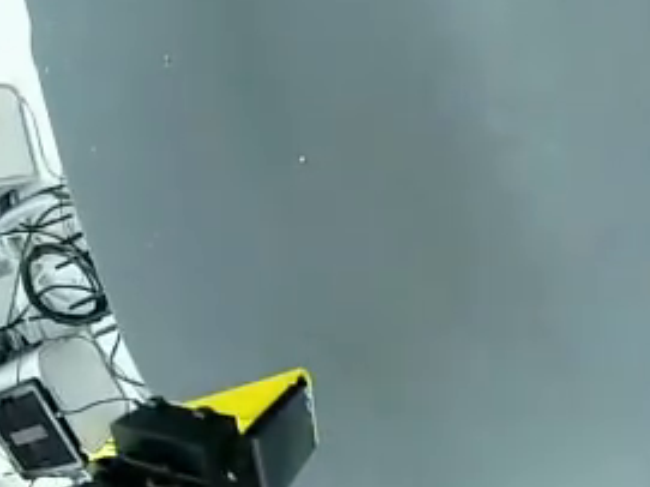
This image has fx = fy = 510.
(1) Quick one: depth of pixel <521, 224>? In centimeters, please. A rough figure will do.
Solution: 28 centimeters
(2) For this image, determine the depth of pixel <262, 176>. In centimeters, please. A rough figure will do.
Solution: 29 centimeters
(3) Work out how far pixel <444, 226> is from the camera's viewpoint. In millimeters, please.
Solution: 283 millimeters
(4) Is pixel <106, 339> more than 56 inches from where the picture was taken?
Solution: nope
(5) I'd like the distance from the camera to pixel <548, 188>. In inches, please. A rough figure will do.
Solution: 11 inches
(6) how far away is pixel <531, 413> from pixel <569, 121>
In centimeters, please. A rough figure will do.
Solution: 19 centimeters
